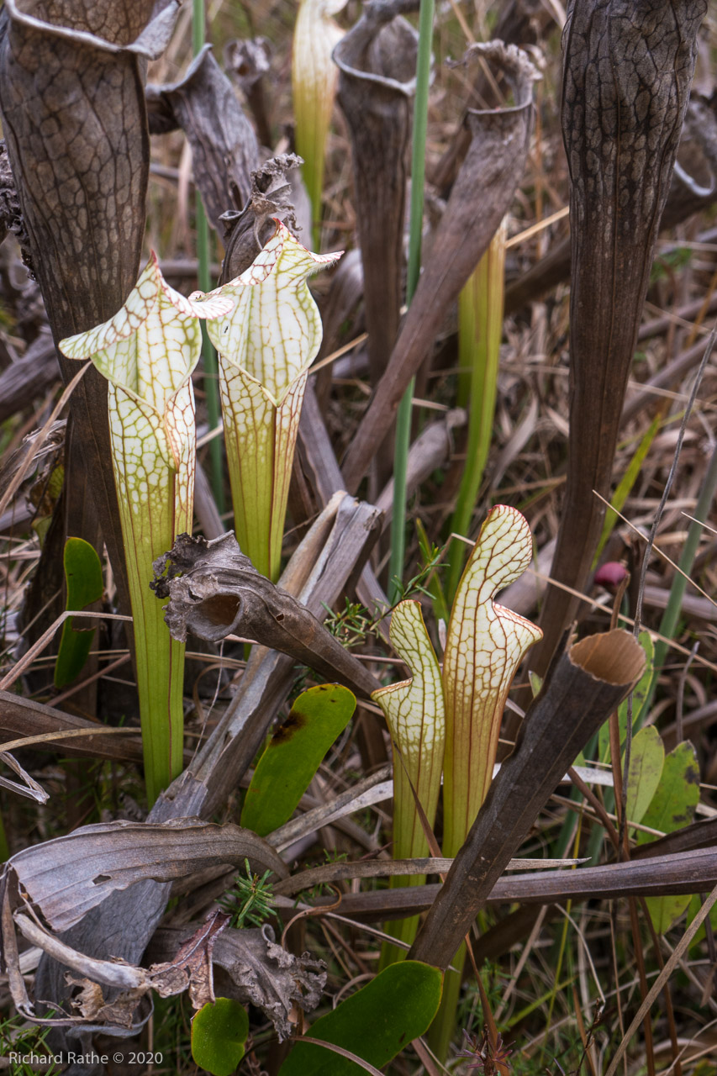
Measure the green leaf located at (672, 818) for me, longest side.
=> around 99 mm
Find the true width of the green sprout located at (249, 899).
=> around 26 mm
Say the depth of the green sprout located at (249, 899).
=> around 382 mm
